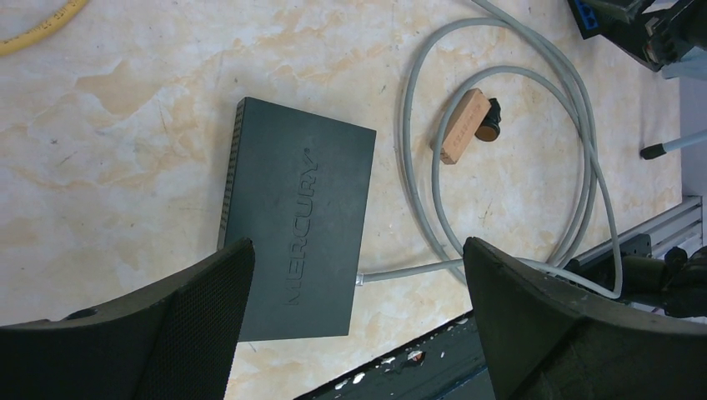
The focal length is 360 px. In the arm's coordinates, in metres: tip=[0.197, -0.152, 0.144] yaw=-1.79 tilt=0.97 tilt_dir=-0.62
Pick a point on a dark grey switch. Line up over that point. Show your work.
Dark grey switch: at (296, 221)
Where the gripper would land: (279, 226)
Error right in the picture ≈ 0.012 m
Error up in the picture ≈ 0.004 m
Picture right, in the arm's axes = (cos(yaw), sin(yaw)) = (cos(-1.79), sin(-1.79)) = (-0.217, -0.976)
Picture up, in the arm's axes = (-sin(yaw), cos(yaw)) = (0.976, -0.217)
Move = error right · picture right + error up · picture up = 0.012 · (-0.217, -0.976) + 0.004 · (0.976, -0.217) = (0.001, -0.013) m
New position = tip + move = (0.197, -0.152) + (0.001, -0.013) = (0.198, -0.165) m
Length of the move = √(0.001² + (-0.013)²) = 0.013 m
Lined up already (within 0.02 m)? 0.013 < 0.02, so yes
